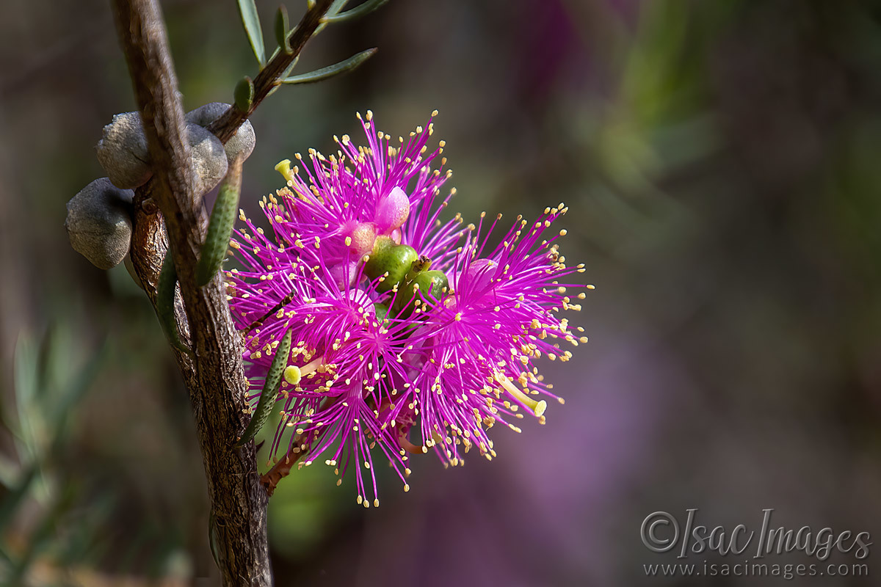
- Would the bottlebrush flower located at 396,310 go between two walls 4 cm apart? Reply YES or NO.
= YES
- Depth reading at the bottlebrush flower located at 396,310? I need it in cm. No need to be exact. Just the number.
= 5
- Tell me how far it is between the needle-like leaf located at 268,391 and the gray seed pod located at 100,223. I need it in cm. No need to be exact. Just the number.
= 1
